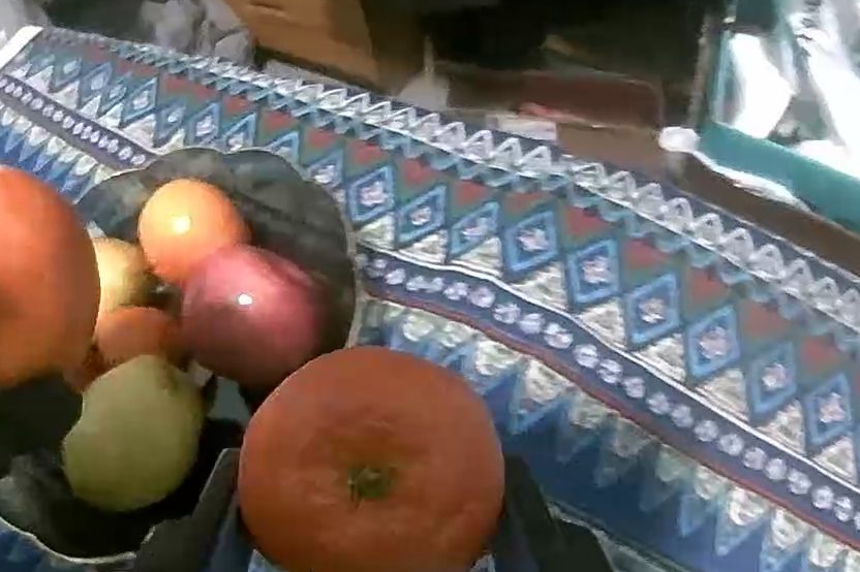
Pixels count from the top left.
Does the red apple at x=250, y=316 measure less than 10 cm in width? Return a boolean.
true
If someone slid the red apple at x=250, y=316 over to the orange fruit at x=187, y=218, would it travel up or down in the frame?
up
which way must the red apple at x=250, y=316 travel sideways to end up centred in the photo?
right
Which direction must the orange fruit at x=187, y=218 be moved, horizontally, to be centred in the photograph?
right
